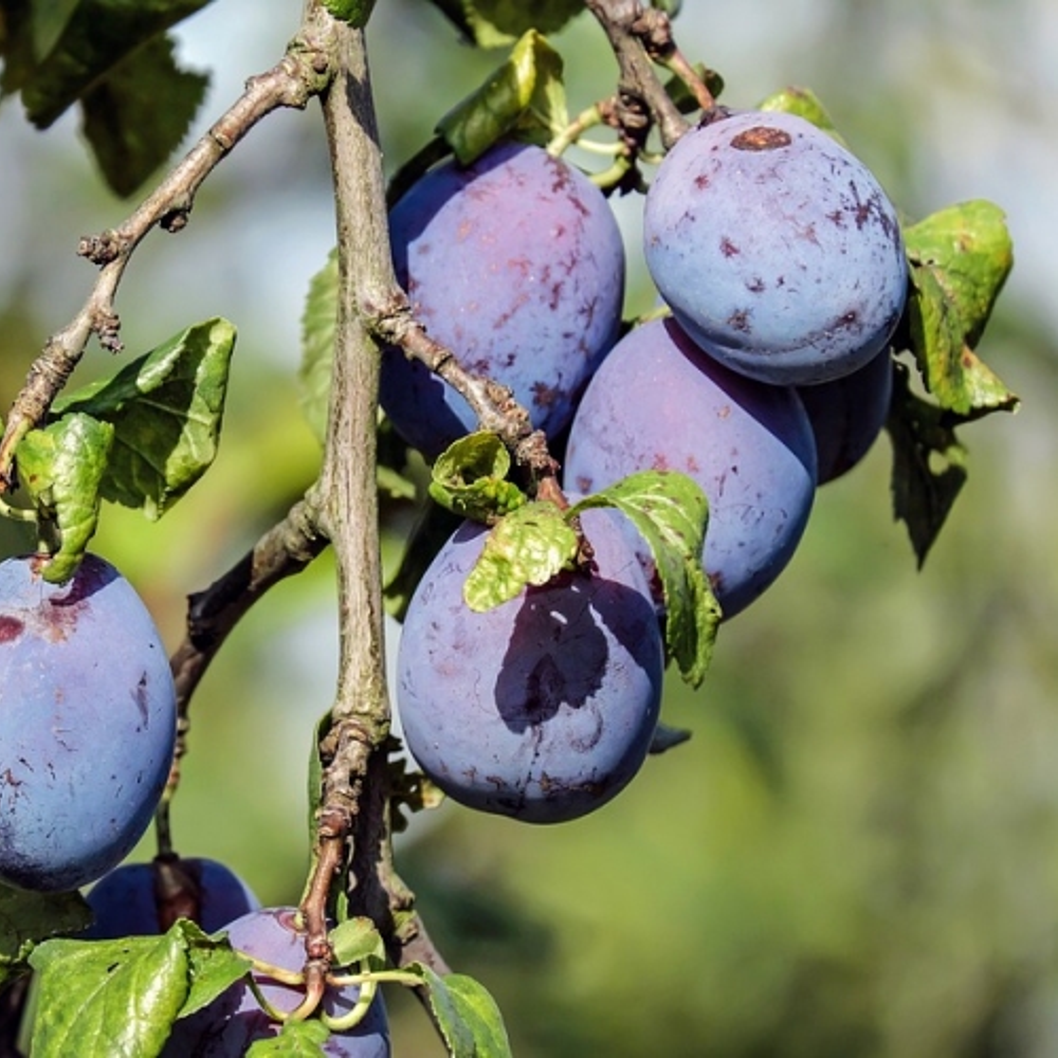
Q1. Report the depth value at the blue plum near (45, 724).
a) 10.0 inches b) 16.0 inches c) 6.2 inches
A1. b

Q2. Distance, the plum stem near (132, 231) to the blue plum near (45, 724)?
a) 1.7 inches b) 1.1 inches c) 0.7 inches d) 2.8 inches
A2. d

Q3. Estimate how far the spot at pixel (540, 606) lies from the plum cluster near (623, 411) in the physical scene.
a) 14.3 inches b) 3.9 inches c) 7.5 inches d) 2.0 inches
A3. d

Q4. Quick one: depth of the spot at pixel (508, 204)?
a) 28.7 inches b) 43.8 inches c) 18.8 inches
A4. c

